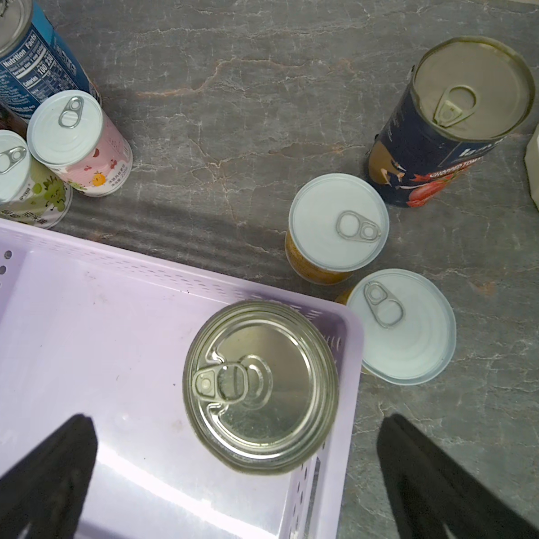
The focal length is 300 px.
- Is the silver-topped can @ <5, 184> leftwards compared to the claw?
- yes
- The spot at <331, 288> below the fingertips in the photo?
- no
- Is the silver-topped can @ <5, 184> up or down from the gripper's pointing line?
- up
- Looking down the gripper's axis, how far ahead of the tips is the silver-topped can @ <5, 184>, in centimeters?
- 20.5 cm
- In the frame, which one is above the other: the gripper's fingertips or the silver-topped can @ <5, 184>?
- the silver-topped can @ <5, 184>
